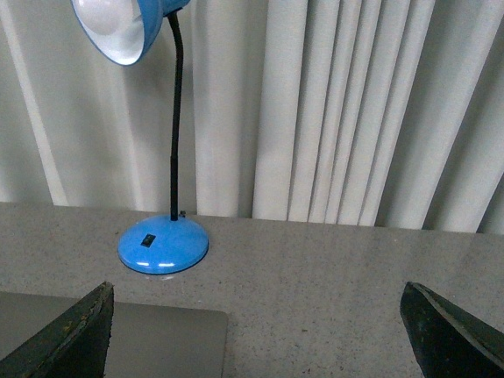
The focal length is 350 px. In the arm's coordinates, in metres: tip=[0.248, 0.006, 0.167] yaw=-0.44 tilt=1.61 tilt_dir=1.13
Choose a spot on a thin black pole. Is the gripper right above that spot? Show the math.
Thin black pole: at (172, 17)
Going straight down, the gripper lands: below the image
Gap right in the image: about -0.069 m
Gap up in the image: about 0.398 m
Image right, in the arm's axes = (cos(yaw), sin(yaw)) = (cos(-0.44), sin(-0.44)) = (0.905, -0.426)
Image up, in the arm's axes = (-sin(yaw), cos(yaw)) = (0.426, 0.905)
Move = gap right * image right + gap up * image up = -0.069 * (0.905, -0.426) + 0.398 * (0.426, 0.905) = (0.107, 0.390) m
Target = tip + move = (0.248, 0.006) + (0.107, 0.390) = (0.355, 0.396) m
Distance to move = sqrt(0.107^2 + 0.390^2) = 0.404 m
Lined up (within 0.02 m)? 0.404 >= 0.02, so no
